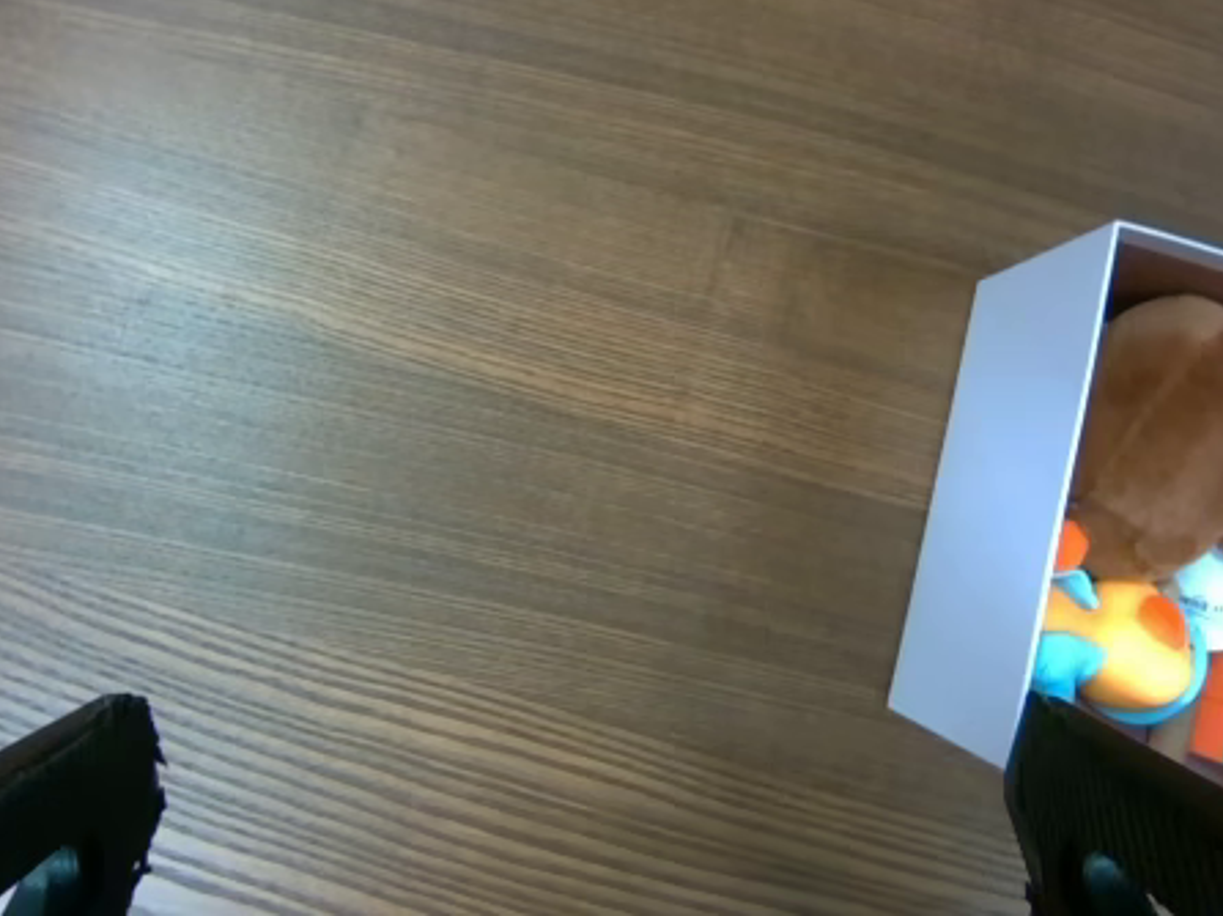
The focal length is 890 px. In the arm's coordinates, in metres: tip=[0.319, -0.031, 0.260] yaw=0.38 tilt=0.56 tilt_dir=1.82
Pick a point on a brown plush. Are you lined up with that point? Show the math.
Brown plush: at (1210, 437)
Going straight down, the gripper lands at: (529, 573)
Offset right in the image ~ 0.236 m
Offset up in the image ~ 0.053 m
Image right, in the arm's axes = (cos(yaw), sin(yaw)) = (cos(0.38), sin(0.38)) = (0.929, 0.371)
Image up, in the arm's axes = (-sin(yaw), cos(yaw)) = (-0.371, 0.929)
Move = offset right * image right + offset up * image up = 0.236 * (0.929, 0.371) + 0.053 * (-0.371, 0.929) = (0.200, 0.137) m
Goal = tip + move = (0.319, -0.031) + (0.200, 0.137) = (0.519, 0.106) m
Length of the move = sqrt(0.200**2 + 0.137**2) = 0.242 m
Lined up (within 0.02 m)? 0.242 >= 0.02, so no
